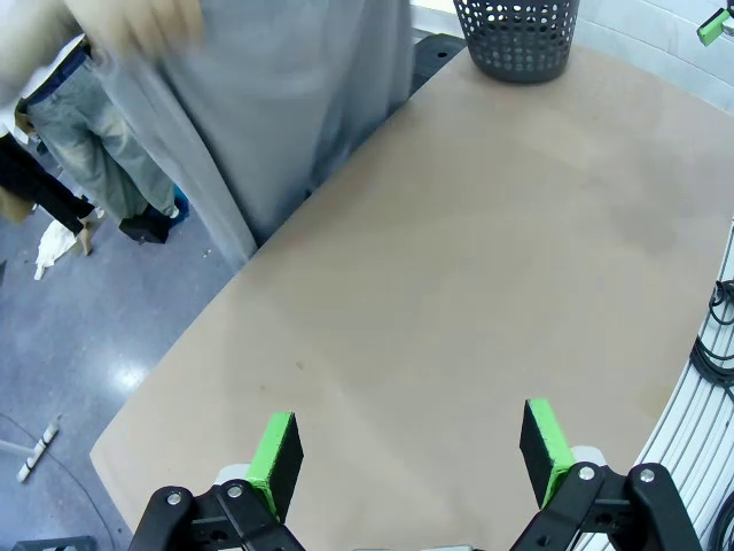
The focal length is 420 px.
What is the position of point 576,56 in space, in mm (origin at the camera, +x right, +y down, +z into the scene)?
(416, -442, 662)

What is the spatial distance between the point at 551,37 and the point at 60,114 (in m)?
1.744

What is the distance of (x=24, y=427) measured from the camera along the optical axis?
1604mm

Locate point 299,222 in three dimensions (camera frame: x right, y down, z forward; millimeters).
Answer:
(-100, -90, 624)

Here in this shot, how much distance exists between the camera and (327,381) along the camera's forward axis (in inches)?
19.69

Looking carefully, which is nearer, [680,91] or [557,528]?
[557,528]

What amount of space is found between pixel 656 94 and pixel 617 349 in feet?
1.676

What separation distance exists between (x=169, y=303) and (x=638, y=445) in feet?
5.872

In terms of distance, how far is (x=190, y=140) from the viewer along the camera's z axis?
443mm

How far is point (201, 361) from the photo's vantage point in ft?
1.826

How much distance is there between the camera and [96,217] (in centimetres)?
216.6

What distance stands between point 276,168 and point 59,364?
195.8cm

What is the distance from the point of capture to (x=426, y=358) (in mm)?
485

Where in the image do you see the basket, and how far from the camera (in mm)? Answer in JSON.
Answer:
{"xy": [522, 38], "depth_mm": 562}

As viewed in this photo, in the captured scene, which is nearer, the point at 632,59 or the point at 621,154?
the point at 621,154

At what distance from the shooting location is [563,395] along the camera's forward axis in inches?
16.64

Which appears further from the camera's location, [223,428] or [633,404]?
[223,428]

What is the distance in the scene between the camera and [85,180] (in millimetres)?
1651

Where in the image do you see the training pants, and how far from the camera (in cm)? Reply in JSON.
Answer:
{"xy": [288, 103], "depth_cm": 50.4}
